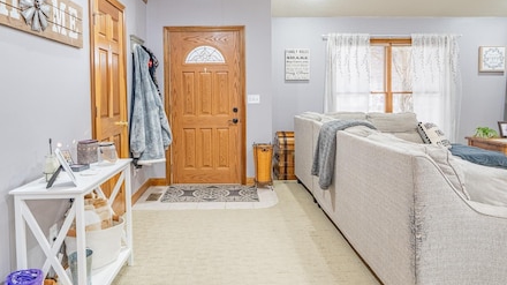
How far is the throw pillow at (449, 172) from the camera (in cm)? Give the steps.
Endpoints: (424, 145), (469, 198)
Actual size: about 32.9 cm
Apparent size = sqrt((469 - 424)^2 + (198 - 145)^2) = 70 px
Focal length: about 330 px
Distance from the camera = focal length * actual size / apparent size = 330 * 32.9 / 70 = 155.1 cm
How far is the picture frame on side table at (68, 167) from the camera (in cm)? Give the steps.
Endpoints: (56, 148), (77, 186)
Actual size: about 20.8 cm
Apparent size = sqrt((77 - 56)^2 + (186 - 148)^2) = 43 px
Distance from the camera = focal length * actual size / apparent size = 330 * 20.8 / 43 = 159.6 cm
